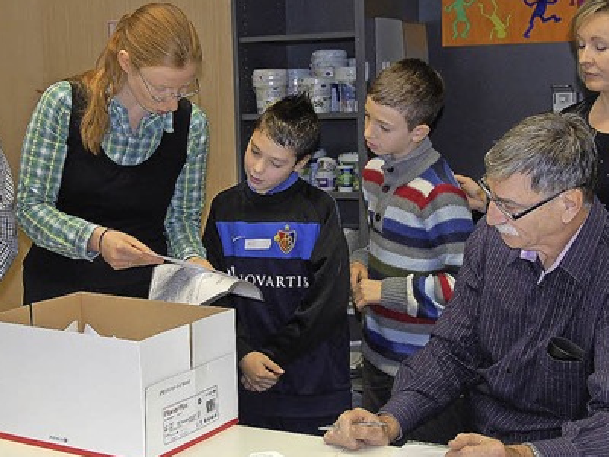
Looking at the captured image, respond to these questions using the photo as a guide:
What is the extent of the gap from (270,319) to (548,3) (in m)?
1.99

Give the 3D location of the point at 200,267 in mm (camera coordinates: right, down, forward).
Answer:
(-218, 81, 2212)

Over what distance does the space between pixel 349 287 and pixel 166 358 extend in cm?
86

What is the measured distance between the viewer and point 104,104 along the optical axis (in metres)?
2.44

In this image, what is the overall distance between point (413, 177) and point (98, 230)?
2.54ft

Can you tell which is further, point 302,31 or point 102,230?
point 302,31

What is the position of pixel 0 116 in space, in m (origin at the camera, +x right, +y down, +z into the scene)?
(-1.30, -0.48, 4.50)

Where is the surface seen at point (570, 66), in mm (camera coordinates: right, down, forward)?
(978, -598, 3959)

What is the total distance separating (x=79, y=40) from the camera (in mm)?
4182

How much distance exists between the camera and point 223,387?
200cm

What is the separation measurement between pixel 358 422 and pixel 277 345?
0.61 metres

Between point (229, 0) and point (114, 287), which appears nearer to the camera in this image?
point (114, 287)

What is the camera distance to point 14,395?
1.93m

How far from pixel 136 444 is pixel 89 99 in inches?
37.5

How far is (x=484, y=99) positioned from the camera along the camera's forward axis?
409 cm

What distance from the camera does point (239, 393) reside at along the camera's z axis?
260cm

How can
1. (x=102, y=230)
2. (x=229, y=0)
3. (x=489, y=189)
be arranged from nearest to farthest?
1. (x=489, y=189)
2. (x=102, y=230)
3. (x=229, y=0)

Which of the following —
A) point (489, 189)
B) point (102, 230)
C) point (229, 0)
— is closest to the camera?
point (489, 189)

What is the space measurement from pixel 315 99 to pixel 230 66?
348mm

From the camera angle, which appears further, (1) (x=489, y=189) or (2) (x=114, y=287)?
(2) (x=114, y=287)

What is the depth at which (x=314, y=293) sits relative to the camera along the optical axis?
251 cm

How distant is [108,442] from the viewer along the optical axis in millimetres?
1825

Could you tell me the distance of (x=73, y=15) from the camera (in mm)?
4170
